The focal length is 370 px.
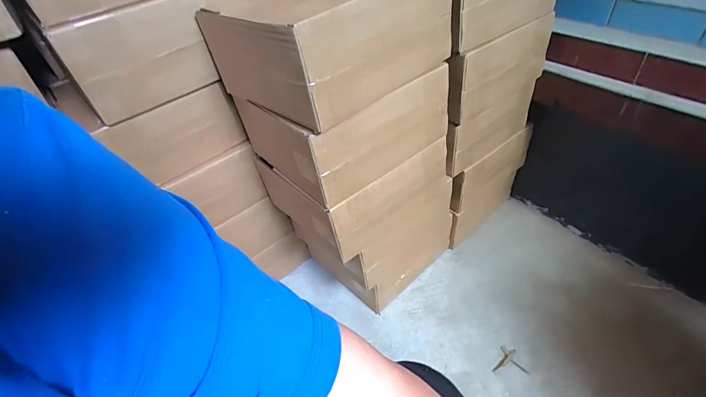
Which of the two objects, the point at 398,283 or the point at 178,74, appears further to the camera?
the point at 398,283

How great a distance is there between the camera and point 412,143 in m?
0.564

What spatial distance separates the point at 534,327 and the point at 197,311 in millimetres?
768

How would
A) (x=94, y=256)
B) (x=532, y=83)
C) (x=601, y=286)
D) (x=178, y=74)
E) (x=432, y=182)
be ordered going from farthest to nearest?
(x=601, y=286), (x=532, y=83), (x=432, y=182), (x=178, y=74), (x=94, y=256)

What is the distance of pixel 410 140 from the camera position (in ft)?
1.823

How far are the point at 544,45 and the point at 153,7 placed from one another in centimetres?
63.9

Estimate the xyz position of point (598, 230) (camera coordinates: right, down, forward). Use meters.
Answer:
(0.565, 0.074, 0.846)

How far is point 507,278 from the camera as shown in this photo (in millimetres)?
842

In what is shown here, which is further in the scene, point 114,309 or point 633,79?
point 633,79

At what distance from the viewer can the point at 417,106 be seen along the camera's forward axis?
53.1 centimetres

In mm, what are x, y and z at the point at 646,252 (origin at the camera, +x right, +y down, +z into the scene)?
(633, 116, 794)

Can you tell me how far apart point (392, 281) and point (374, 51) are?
49.2cm

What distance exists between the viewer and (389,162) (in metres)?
0.552

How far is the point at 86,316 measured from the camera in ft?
0.503

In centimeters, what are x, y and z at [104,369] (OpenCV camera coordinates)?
(-10.7, 7.4, 15.9)

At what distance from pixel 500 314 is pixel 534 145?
15.60 inches

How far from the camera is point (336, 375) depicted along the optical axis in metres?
0.202

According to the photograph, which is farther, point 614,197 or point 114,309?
point 614,197

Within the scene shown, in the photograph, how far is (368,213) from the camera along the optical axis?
58.3 centimetres

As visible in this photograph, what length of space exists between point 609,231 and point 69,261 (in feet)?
3.172

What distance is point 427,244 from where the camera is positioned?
80.5 cm

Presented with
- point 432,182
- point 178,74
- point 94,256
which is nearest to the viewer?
point 94,256

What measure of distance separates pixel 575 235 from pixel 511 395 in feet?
1.425
